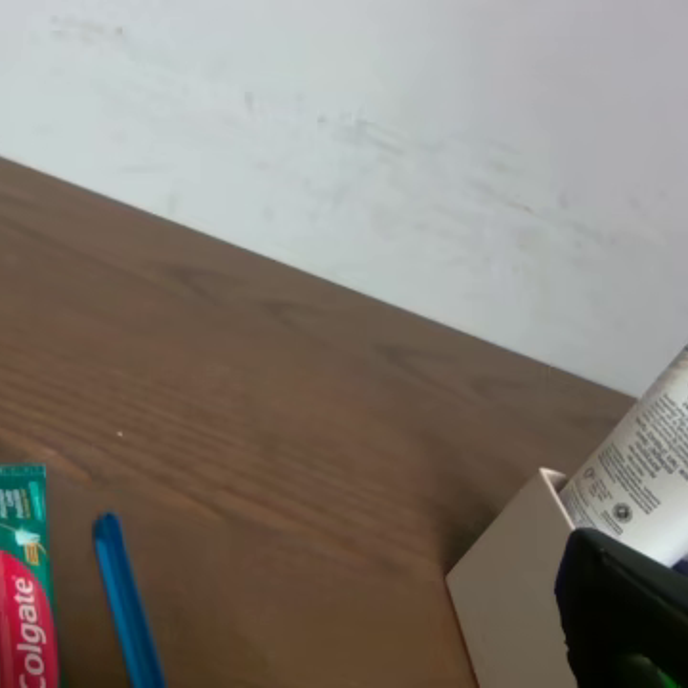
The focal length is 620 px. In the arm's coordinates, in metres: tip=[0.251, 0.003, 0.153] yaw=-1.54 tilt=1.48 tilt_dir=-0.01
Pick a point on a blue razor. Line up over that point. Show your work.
Blue razor: at (127, 612)
Spot straight below the gripper: below the picture
Error right in the picture: about 0.008 m
Error up in the picture: about 0.096 m
Picture right, in the arm's axes = (cos(yaw), sin(yaw)) = (cos(-1.54), sin(-1.54)) = (0.031, -1.000)
Picture up, in the arm's axes = (-sin(yaw), cos(yaw)) = (1.000, 0.031)
Move = error right * picture right + error up * picture up = 0.008 * (0.031, -1.000) + 0.096 * (1.000, 0.031) = (0.096, -0.005) m
Target = tip + move = (0.251, 0.003) + (0.096, -0.005) = (0.347, -0.002) m
Distance to move = sqrt(0.096^2 + (-0.005)^2) = 0.096 m
Lined up to begin with (within 0.02 m)? 0.096 >= 0.02, so no
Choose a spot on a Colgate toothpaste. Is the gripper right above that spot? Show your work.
Colgate toothpaste: at (18, 593)
Spot straight below the gripper: below the picture
Error right in the picture: about -0.035 m
Error up in the picture: about 0.084 m
Picture right, in the arm's axes = (cos(yaw), sin(yaw)) = (cos(-1.54), sin(-1.54)) = (0.031, -1.000)
Picture up, in the arm's axes = (-sin(yaw), cos(yaw)) = (1.000, 0.031)
Move = error right * picture right + error up * picture up = -0.035 * (0.031, -1.000) + 0.084 * (1.000, 0.031) = (0.083, 0.038) m
Target = tip + move = (0.251, 0.003) + (0.083, 0.038) = (0.334, 0.041) m
Distance to move = sqrt(0.083^2 + 0.038^2) = 0.091 m
Lined up (within 0.02 m)? 0.091 >= 0.02, so no
